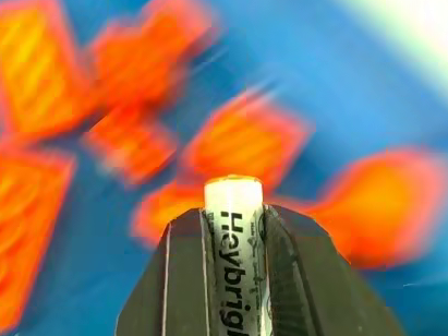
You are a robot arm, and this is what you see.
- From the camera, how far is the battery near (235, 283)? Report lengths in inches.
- Close to 3.6 inches.
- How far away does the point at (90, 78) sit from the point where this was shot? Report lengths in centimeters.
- Estimated at 18.5 centimeters.
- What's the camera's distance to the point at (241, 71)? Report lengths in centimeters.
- Looks like 20.1 centimeters.
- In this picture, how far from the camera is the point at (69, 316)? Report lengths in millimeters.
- 147 millimeters from the camera.
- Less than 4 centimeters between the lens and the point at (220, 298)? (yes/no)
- no
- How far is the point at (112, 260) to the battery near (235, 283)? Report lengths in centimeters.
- About 8.0 centimeters apart.
